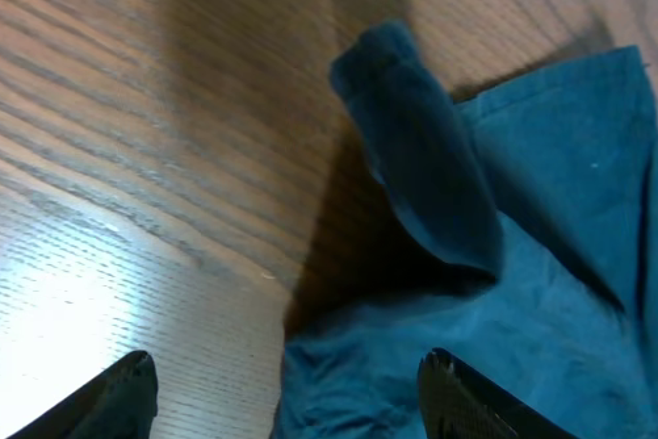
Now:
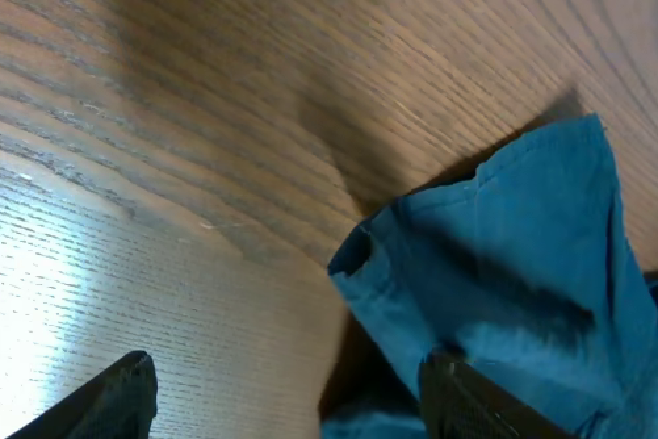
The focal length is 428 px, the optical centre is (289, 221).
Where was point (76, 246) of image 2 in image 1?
[149, 291]
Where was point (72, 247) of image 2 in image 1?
[146, 292]
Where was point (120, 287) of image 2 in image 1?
[185, 331]
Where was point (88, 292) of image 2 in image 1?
[156, 334]
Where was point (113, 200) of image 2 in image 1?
[185, 250]
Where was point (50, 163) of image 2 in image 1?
[133, 216]
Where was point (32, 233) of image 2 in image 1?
[112, 278]
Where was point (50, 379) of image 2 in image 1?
hidden
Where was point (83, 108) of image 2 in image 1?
[165, 168]
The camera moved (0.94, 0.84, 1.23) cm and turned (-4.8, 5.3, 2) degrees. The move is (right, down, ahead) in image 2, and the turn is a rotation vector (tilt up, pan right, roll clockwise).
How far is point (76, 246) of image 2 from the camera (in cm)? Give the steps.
Same point in image 1: (149, 291)
Lens distortion: small
With the camera's turn undone = (149, 291) rotated by (4.8, -5.3, -2) degrees = (107, 262)
Shift in x = 107 - 76 = 31 px
Pixels from centre = 107 - 289 = -182 px
Depth = (focal length × move right - pixels from centre × move ahead) / shift = (428 × 0.94 - (-182) × 1.23) / 31 = (402.32 - (-223.86)) / 31 = 626.18 / 31 = 20.2 cm
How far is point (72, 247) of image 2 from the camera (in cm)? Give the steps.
Same point in image 1: (146, 292)
Lens distortion: small
With the camera's turn undone = (146, 292) rotated by (4.8, -5.3, -2) degrees = (104, 263)
Shift in x = 104 - 72 = 32 px
Pixels from centre = 104 - 289 = -185 px
Depth = (focal length × move right - pixels from centre × move ahead) / shift = (428 × 0.94 - (-185) × 1.23) / 32 = (402.32 - (-227.55)) / 32 = 629.87 / 32 = 19.7 cm
